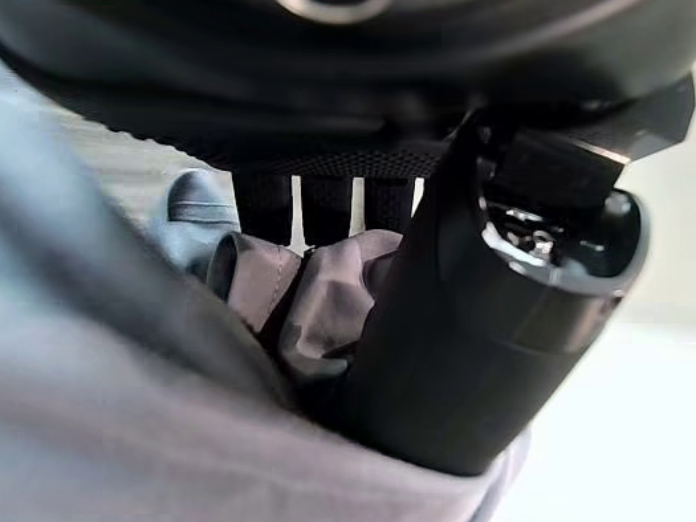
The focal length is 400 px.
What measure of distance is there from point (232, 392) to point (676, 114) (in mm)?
97

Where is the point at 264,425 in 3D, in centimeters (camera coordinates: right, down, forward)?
(-1.7, 3.4, 8.5)

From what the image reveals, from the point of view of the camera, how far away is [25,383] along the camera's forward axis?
0.289 ft

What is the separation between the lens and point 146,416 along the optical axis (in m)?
0.087

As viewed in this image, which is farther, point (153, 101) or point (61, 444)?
point (61, 444)

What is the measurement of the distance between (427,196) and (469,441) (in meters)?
0.049

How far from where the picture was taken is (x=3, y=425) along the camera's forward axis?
85 mm

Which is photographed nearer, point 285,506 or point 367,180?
point 285,506

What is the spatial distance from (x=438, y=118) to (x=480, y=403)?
0.163 ft

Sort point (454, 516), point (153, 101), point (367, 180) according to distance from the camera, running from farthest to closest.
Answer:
point (367, 180) → point (454, 516) → point (153, 101)

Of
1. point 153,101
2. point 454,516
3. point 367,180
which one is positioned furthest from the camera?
point 367,180

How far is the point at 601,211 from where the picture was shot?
2.48 inches

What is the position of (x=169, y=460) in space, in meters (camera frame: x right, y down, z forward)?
(-0.036, 0.040, 0.085)

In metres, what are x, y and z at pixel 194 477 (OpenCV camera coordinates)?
(-0.031, 0.044, 0.085)

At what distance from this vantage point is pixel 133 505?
8.4cm

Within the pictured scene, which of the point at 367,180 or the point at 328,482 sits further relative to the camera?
the point at 367,180

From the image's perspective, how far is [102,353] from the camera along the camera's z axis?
9.2 centimetres

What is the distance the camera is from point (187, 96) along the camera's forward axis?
0.060 metres

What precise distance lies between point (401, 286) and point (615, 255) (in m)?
0.035

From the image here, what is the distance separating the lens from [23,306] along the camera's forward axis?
95mm

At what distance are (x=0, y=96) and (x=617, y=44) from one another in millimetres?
172

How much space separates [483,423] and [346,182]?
7.6 centimetres

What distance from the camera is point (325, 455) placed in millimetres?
82
